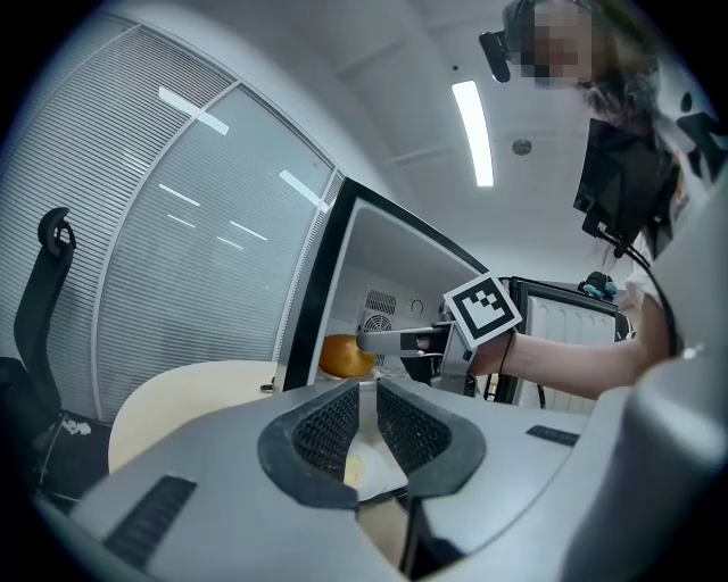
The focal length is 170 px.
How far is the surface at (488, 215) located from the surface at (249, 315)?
134.3 in
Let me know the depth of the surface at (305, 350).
6.0 in
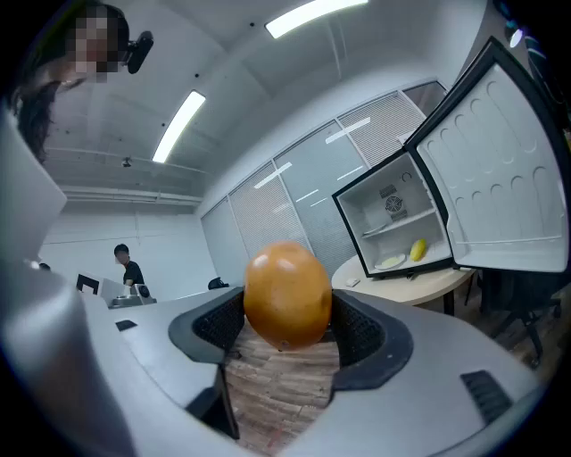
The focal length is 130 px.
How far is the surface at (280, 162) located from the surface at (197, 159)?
85.6 in
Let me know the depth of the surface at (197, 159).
102.3 in
